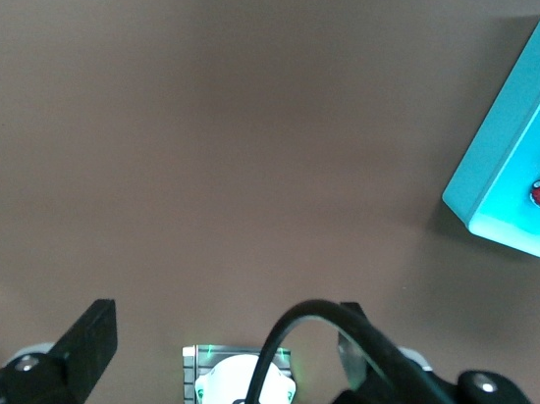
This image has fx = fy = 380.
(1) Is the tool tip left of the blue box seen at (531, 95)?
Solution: yes
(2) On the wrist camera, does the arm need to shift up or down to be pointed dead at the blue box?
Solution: up
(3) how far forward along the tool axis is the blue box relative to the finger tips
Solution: around 27.1 cm
